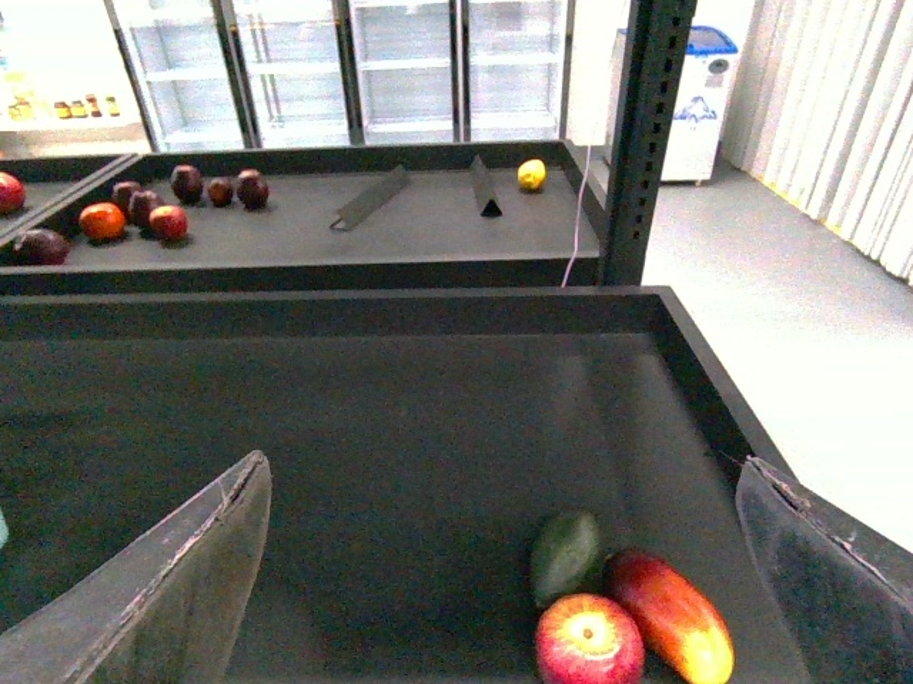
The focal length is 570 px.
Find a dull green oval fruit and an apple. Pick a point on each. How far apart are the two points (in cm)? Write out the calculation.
Dull green oval fruit: at (565, 547), depth ≈ 49.7 cm
Apple: at (588, 640), depth ≈ 41.2 cm
Gap across the image ≈ 3.9 cm
Depth gap = 49.7 - 41.2 = 8.5 cm
Distance = √(gap across the image² + depth gap²) = √(3.9² + 8.5²) = 9.4 cm
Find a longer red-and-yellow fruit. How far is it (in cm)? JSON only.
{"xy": [679, 623], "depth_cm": 43.8}
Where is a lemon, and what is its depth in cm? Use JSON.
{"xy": [531, 174], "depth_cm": 140.1}
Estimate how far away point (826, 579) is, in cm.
7.9
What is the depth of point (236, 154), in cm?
152.5
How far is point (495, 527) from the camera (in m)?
0.573
